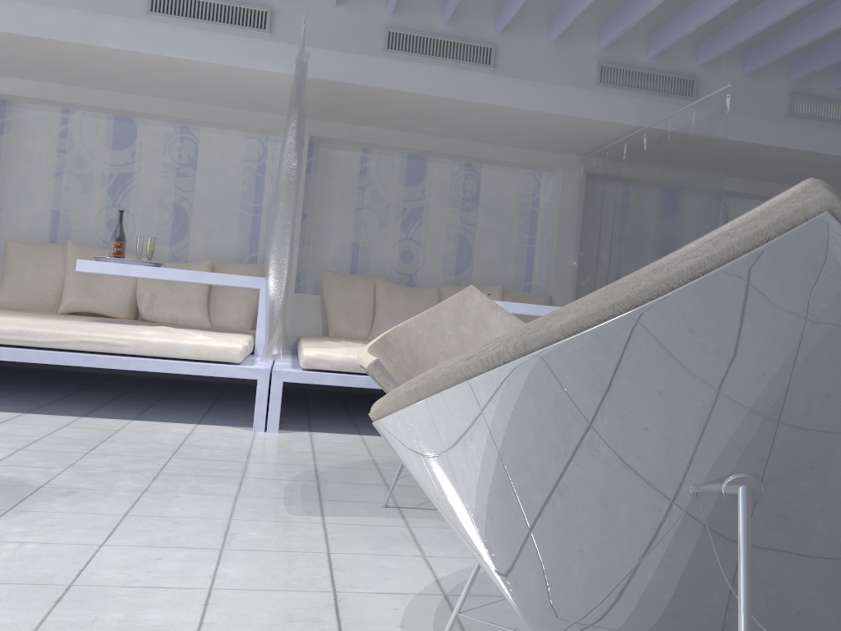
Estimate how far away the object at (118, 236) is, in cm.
426.6
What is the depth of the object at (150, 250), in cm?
425.8
